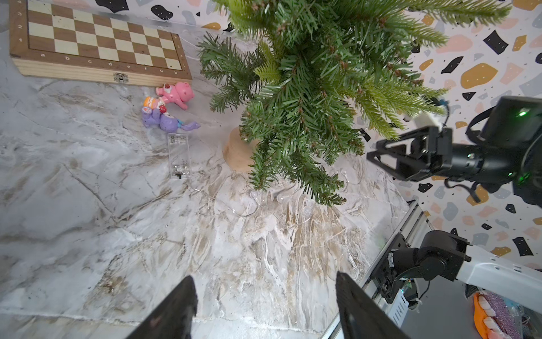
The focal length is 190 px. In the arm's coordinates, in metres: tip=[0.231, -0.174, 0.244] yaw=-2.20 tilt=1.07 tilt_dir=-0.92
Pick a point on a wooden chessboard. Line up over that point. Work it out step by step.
Wooden chessboard: at (65, 43)
Going straight down, the gripper lands at: (192, 292)
Gap right in the image ~ -0.256 m
Gap up in the image ~ 0.314 m
Image right, in the arm's axes = (cos(yaw), sin(yaw)) = (cos(-2.20), sin(-2.20)) = (-0.589, -0.808)
Image up, in the arm's axes = (-sin(yaw), cos(yaw)) = (0.808, -0.589)
Move = gap right * image right + gap up * image up = -0.256 * (-0.589, -0.808) + 0.314 * (0.808, -0.589) = (0.404, 0.022) m
Target = tip + move = (0.231, -0.174) + (0.404, 0.022) = (0.635, -0.152) m
Distance to move = sqrt(0.404**2 + 0.022**2) = 0.405 m
Lined up before moving (within 0.02 m)? 0.405 >= 0.02, so no
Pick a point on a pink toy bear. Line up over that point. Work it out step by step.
Pink toy bear: at (177, 93)
Going straight down, the gripper lands at: (192, 292)
Gap right in the image ~ -0.091 m
Gap up in the image ~ 0.312 m
Image right, in the arm's axes = (cos(yaw), sin(yaw)) = (cos(-2.20), sin(-2.20)) = (-0.589, -0.808)
Image up, in the arm's axes = (-sin(yaw), cos(yaw)) = (0.808, -0.589)
Move = gap right * image right + gap up * image up = -0.091 * (-0.589, -0.808) + 0.312 * (0.808, -0.589) = (0.306, -0.110) m
Target = tip + move = (0.231, -0.174) + (0.306, -0.110) = (0.537, -0.284) m
Distance to move = sqrt(0.306**2 + (-0.110)**2) = 0.325 m
Lined up before moving (within 0.02 m)? 0.325 >= 0.02, so no
